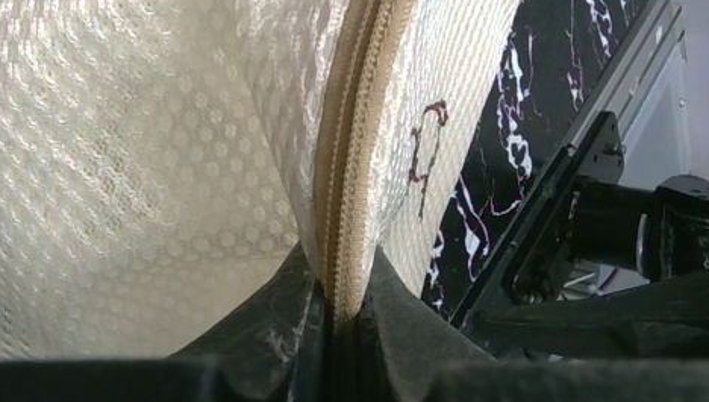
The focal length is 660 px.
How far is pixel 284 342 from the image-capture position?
0.270ft

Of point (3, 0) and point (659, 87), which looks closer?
point (3, 0)

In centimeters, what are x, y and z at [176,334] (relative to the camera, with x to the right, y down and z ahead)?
(-3.9, 2.9, 14.4)

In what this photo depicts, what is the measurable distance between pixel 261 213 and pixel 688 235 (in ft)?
1.225

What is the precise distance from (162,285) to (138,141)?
3.2 centimetres

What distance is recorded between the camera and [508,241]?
17.81 inches

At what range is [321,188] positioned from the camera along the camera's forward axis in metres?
0.099

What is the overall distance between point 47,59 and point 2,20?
0.043 ft

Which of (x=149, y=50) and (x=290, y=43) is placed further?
(x=149, y=50)

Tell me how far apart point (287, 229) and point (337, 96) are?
0.042 metres

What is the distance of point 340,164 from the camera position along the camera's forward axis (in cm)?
9.7

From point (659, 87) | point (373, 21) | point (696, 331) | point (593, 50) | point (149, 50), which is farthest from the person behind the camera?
point (659, 87)

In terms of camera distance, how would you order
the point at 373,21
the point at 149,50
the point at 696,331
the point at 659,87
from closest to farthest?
the point at 373,21 → the point at 149,50 → the point at 696,331 → the point at 659,87

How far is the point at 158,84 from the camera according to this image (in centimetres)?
13.2

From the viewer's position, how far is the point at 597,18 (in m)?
0.513

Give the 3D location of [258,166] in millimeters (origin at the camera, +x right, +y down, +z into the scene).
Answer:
(-19, -7, 128)

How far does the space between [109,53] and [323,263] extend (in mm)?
68

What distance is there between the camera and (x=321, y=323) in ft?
0.301

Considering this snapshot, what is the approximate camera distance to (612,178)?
561 mm

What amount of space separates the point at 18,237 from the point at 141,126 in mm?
40

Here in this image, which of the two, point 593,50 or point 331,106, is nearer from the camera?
point 331,106

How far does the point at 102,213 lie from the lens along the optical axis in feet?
0.460

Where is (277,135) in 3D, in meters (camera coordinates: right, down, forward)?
(-0.013, -0.011, 0.107)
